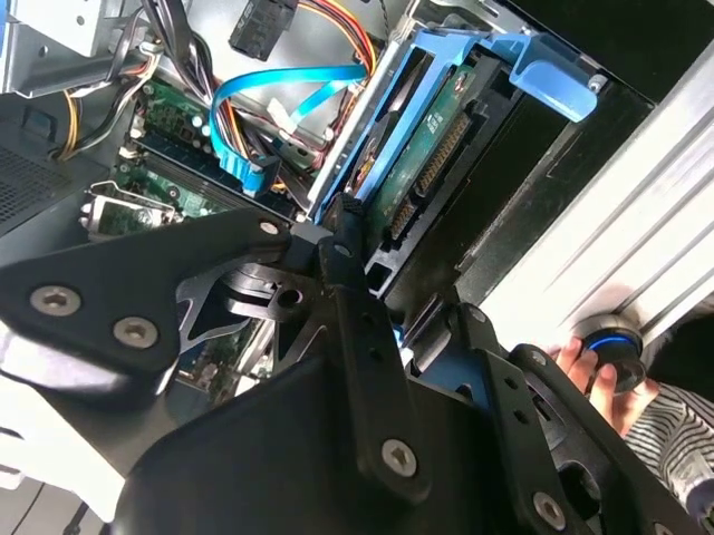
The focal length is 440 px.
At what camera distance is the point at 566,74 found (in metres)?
0.101

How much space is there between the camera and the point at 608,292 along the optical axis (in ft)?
1.405

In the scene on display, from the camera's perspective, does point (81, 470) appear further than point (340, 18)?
No

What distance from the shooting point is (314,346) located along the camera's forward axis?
0.094 metres

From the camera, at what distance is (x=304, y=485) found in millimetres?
61

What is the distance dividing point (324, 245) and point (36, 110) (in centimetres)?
36.9

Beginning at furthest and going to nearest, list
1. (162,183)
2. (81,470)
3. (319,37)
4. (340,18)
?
1. (162,183)
2. (319,37)
3. (340,18)
4. (81,470)

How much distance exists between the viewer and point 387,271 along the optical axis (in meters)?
0.138

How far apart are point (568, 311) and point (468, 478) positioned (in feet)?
1.376

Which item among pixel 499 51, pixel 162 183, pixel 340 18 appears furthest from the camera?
pixel 162 183

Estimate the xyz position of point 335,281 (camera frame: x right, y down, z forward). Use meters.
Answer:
(-0.005, 0.004, 0.106)

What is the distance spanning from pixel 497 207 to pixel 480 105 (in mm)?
28

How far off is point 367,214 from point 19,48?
18.3cm

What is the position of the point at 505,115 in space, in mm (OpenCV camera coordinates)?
(39, -39, 114)

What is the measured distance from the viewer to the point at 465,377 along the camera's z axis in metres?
0.102

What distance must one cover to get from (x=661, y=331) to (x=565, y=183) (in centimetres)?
34.9

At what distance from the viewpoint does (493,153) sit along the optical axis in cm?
11.9

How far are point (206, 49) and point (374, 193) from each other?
18.9cm

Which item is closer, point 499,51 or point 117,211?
point 499,51

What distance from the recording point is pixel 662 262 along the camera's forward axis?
408 mm

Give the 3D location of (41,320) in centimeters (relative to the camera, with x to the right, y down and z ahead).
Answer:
(-4.4, 0.8, 6.2)

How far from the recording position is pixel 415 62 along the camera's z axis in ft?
0.569

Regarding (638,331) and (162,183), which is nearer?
(162,183)
